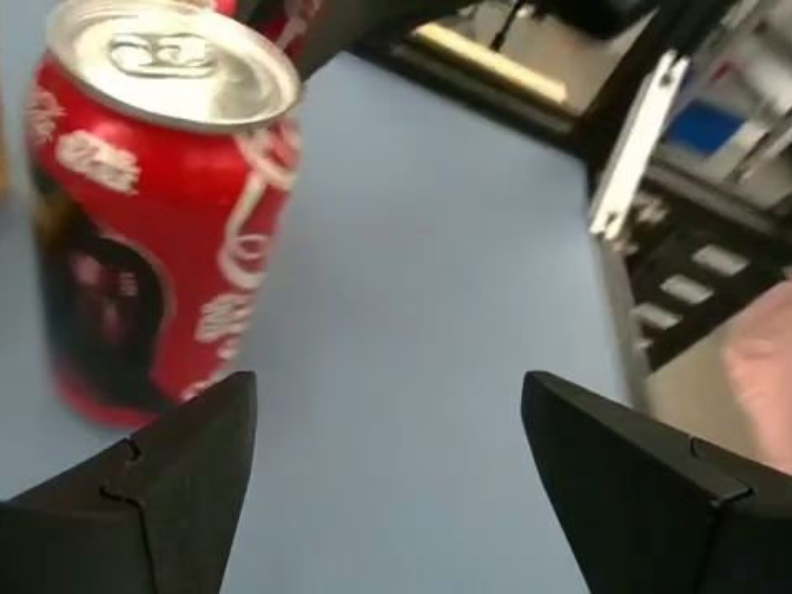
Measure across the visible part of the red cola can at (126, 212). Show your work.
Real size: about 6.1 cm
Edges: (34, 210), (279, 216)
Size in the image = sqrt((279 - 34)^2 + (216 - 210)^2) = 245 px
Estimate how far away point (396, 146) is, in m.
0.400
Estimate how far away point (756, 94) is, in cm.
333.8
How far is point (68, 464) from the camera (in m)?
0.175
